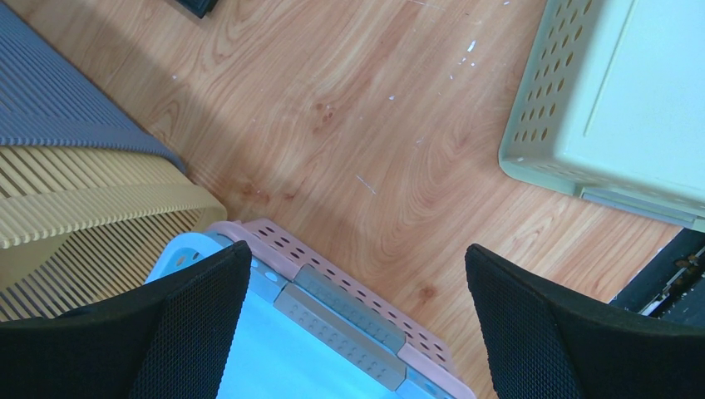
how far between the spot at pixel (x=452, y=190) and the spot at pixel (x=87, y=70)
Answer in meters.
About 0.33 m.
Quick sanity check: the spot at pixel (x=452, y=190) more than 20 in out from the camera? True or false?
False.
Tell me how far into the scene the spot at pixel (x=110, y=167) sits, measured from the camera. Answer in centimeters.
About 19 cm.
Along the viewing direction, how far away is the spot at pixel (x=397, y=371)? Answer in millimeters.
About 186 mm.
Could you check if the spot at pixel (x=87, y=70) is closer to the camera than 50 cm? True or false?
True.
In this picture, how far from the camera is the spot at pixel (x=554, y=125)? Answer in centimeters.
About 20 cm.
